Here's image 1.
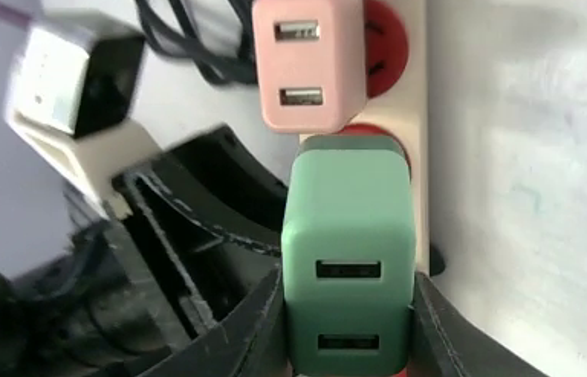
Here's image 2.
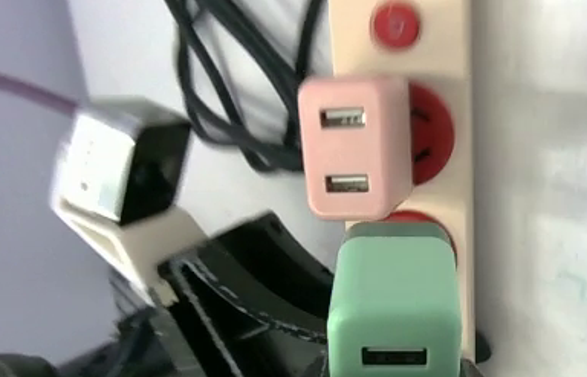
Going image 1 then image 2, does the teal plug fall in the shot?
Yes
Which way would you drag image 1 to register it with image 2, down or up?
Down
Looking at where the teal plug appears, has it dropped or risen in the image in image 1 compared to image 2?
Risen
